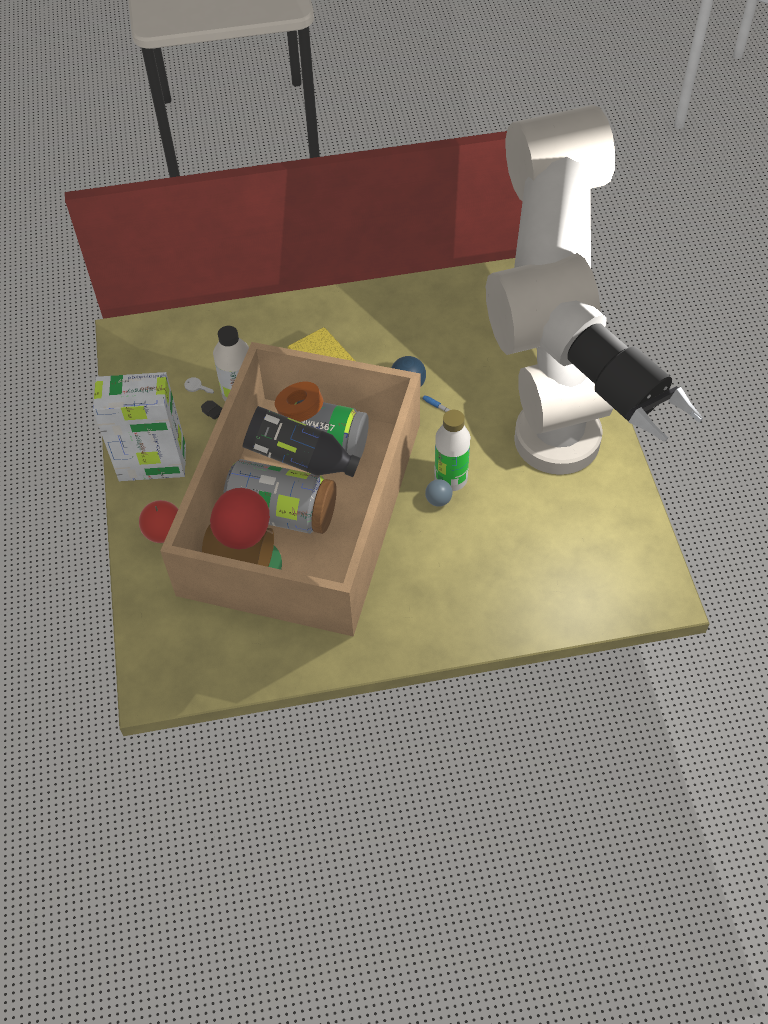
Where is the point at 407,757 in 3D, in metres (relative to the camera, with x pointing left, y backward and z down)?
(-0.045, -2.211, 0.470)

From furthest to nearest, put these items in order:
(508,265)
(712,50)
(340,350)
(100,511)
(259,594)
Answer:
(712,50)
(100,511)
(508,265)
(340,350)
(259,594)

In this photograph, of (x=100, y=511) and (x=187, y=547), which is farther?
(x=100, y=511)

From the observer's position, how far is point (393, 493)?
5.479 feet

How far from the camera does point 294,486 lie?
1.619 metres

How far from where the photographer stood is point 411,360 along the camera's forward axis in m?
1.785

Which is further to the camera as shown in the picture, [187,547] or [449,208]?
[449,208]

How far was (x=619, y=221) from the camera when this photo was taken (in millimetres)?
3020

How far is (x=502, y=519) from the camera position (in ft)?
5.529

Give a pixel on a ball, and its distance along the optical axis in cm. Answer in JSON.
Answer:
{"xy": [438, 492], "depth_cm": 167.0}

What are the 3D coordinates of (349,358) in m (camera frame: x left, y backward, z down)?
(0.054, -1.811, -0.241)

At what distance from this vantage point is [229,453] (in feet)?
5.561

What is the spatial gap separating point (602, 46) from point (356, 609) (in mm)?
2510

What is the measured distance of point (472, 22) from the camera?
3.520 m

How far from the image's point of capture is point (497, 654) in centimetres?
156.4

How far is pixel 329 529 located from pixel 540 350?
1.295ft

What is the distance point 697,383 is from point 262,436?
144.4 centimetres

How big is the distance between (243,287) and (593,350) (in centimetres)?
95.9

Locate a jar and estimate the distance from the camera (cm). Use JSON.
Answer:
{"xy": [287, 494], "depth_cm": 161.6}
